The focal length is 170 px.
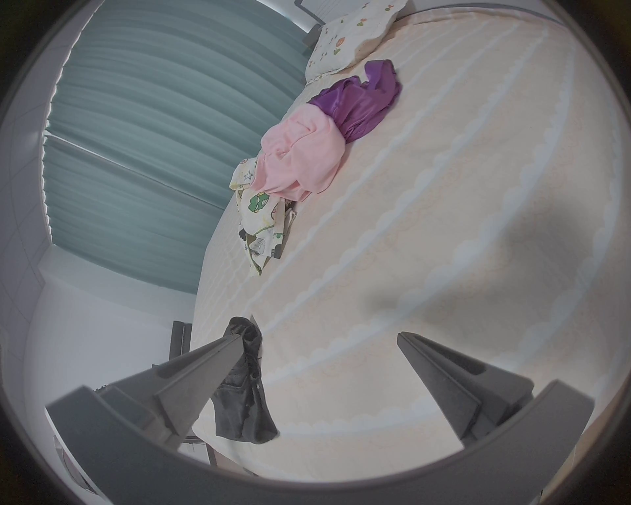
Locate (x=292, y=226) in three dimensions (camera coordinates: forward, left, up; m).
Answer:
(0.306, 0.041, 0.049)

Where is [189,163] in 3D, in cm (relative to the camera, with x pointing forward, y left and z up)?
(117.3, 109.8, 78.3)

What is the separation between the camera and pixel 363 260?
0.171 metres

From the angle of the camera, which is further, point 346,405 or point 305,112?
point 305,112

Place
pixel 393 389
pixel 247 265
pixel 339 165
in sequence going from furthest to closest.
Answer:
1. pixel 247 265
2. pixel 339 165
3. pixel 393 389

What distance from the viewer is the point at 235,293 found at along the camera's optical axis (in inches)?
17.03

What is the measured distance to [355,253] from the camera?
0.596 feet

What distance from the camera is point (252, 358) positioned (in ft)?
0.812

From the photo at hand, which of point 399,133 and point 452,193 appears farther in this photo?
point 399,133

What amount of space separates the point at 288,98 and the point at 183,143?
94.6 centimetres

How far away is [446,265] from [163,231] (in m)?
2.258

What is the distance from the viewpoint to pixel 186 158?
44.74 inches

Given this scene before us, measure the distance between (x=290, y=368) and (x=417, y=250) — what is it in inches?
8.01

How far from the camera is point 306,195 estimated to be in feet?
0.976

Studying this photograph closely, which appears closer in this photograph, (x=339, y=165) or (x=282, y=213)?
(x=339, y=165)

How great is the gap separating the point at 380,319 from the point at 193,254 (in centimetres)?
230.5

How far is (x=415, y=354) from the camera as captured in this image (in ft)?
0.218

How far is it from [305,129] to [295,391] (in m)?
0.383

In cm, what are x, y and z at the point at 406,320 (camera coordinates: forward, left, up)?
(12.0, -7.3, -5.3)

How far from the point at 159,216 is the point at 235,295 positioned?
1758 millimetres

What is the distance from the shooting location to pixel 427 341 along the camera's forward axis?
67mm

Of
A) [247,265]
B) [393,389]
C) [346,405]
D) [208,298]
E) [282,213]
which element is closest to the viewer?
[393,389]

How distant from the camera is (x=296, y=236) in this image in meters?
0.283
